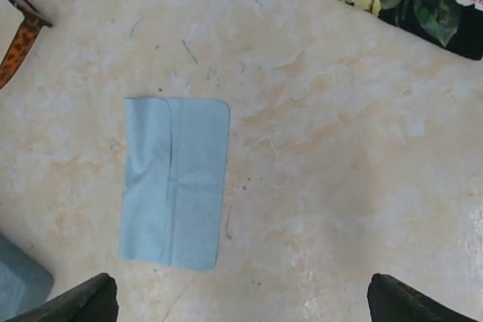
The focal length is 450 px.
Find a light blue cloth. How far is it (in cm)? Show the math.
Position in the image: (177, 135)
Edge pixels: (171, 265), (178, 99)
Apparent size = sqrt((178 - 171)**2 + (265 - 99)**2) = 166 px
Real size ~ 13.7 cm
Depth = focal length * real size / apparent size = 450 * 13.7 / 166 = 37.1 cm
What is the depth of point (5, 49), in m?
0.412
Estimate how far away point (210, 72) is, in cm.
35.5
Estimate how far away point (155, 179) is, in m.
0.372
